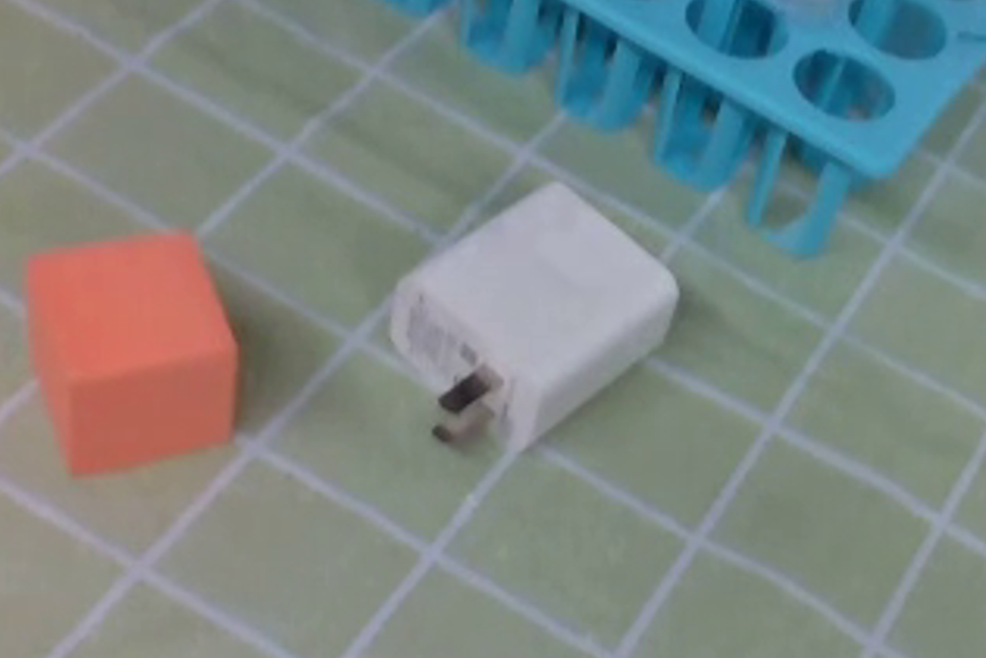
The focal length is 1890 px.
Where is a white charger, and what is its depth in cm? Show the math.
Pixel: (527, 314)
Endpoints: (433, 387), (630, 238)
Apparent span = sqrt((630 - 433)^2 + (387 - 238)^2) = 247 px
Actual span ≈ 5.9 cm
Depth = focal length * actual span / apparent span = 1890 * 5.9 / 247 = 45.1 cm
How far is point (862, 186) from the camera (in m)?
0.522
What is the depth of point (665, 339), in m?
0.471
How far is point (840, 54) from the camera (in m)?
0.483
